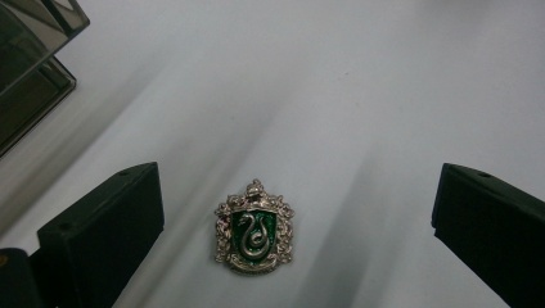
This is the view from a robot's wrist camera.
the surface at (53,73) distance from viewpoint: 14.3cm
the surface at (327,280) distance from viewpoint: 12.1cm
proximity winner the surface at (312,290) vs the surface at (456,171): The surface at (456,171)
range the surface at (327,280) to the surface at (235,240): 4.3cm
nearest pick (the surface at (436,36), the surface at (235,240)): The surface at (235,240)
depth of the surface at (224,42): 17.6cm
